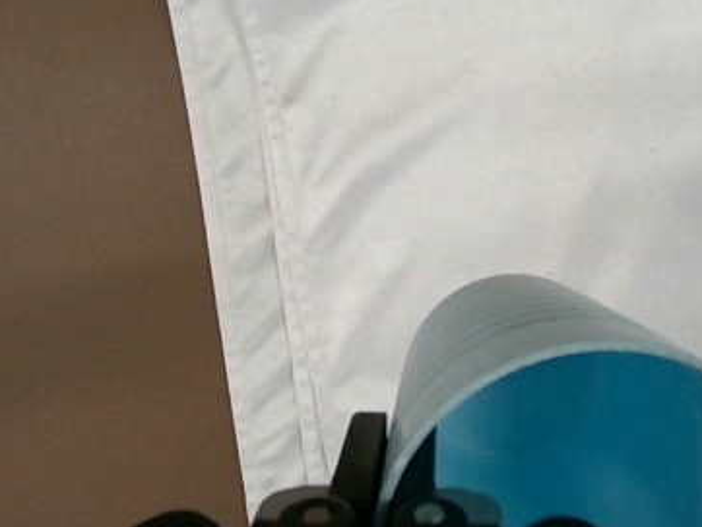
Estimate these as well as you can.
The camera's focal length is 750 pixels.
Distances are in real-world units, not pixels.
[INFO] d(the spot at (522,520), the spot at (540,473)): 1.5 cm.
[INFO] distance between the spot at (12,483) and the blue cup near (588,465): 42.8 cm.
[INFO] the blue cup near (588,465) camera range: 20.1 cm.
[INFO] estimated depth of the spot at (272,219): 47.5 cm.
